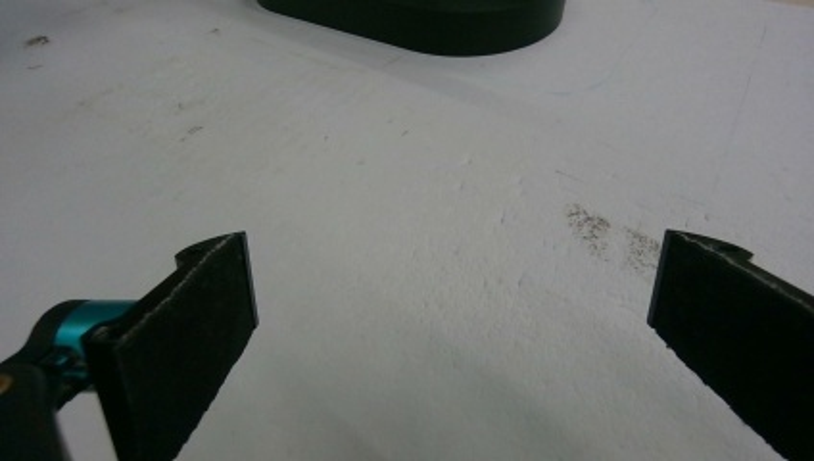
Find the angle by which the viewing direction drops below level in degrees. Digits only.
49

